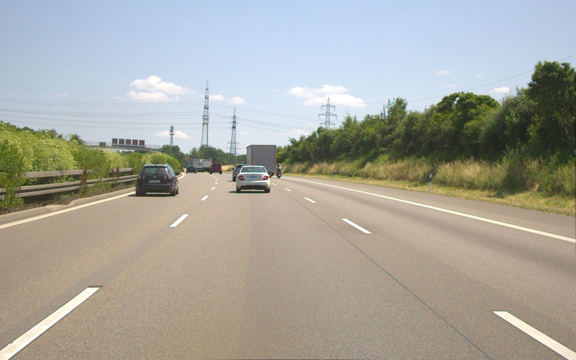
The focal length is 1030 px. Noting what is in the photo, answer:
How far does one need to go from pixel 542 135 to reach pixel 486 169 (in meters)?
3.81

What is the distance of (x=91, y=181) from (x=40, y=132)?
3243 mm

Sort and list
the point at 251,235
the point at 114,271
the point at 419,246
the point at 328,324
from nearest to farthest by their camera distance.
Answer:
the point at 328,324
the point at 114,271
the point at 419,246
the point at 251,235

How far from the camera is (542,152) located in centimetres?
5612

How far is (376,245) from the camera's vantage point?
62.6ft

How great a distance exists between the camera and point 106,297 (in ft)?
38.1

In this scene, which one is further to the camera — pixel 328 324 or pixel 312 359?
pixel 328 324

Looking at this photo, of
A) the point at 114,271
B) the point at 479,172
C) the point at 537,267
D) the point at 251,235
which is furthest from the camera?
the point at 479,172

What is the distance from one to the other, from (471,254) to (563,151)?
39.3 m

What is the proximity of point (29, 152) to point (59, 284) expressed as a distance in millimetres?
16722

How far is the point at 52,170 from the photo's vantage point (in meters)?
34.6

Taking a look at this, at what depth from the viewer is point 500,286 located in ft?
42.7

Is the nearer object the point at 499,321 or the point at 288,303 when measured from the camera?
the point at 499,321

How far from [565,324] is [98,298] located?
5.08m

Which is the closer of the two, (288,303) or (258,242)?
(288,303)

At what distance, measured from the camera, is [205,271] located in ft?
47.6

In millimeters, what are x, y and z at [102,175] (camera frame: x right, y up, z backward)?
(-7940, 48, -44346)

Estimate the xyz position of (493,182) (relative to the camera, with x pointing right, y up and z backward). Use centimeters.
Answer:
(1171, -34, -5813)

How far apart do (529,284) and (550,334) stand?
4233mm

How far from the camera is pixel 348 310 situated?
35.6 feet

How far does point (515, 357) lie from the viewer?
26.7 ft

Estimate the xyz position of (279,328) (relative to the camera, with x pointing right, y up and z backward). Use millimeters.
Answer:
(-62, -1410, -9615)

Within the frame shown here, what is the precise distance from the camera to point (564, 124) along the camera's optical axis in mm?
56627
